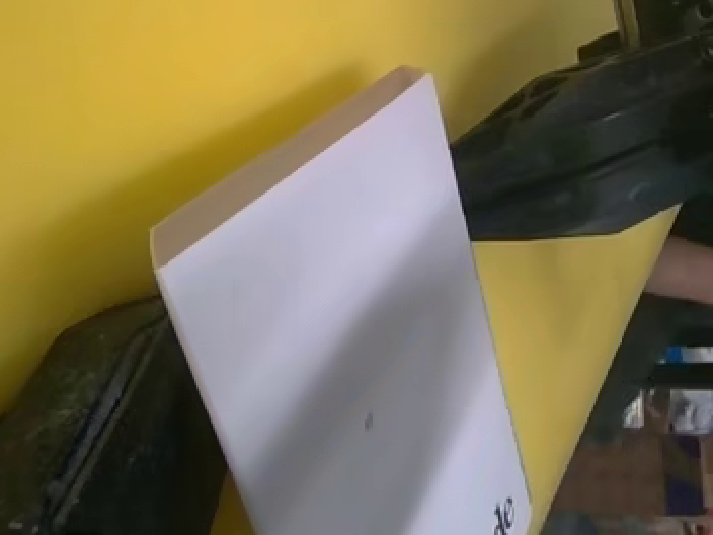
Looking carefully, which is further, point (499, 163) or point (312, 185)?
point (499, 163)

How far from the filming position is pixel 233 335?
0.232ft

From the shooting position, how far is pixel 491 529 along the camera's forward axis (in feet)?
0.40

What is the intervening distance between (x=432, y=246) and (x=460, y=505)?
37 mm

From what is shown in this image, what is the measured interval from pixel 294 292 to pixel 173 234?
0.60 inches

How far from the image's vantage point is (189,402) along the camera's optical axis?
74mm

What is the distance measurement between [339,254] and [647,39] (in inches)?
4.64

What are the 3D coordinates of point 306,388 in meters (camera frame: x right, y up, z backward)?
(-0.005, -0.012, -0.081)

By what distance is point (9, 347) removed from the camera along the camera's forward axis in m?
0.07

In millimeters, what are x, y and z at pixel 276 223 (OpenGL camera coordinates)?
(-7, 4, -77)

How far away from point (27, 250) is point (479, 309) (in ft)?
0.21

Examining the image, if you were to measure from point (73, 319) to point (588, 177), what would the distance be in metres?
0.09

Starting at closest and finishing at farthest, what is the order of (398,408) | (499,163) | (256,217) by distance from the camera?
1. (256,217)
2. (398,408)
3. (499,163)

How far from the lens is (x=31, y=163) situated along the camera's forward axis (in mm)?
76

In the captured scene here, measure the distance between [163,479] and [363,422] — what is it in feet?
0.09

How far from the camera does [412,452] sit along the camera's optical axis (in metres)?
0.10

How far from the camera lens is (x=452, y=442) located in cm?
11.1

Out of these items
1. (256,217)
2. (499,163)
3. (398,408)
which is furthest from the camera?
(499,163)

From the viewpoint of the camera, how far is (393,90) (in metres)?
0.10

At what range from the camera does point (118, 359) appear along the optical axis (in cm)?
7.0

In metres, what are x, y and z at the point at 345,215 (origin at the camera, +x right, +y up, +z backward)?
(-0.001, 0.006, -0.088)

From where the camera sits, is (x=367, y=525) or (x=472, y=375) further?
(x=472, y=375)

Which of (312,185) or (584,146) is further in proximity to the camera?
(584,146)
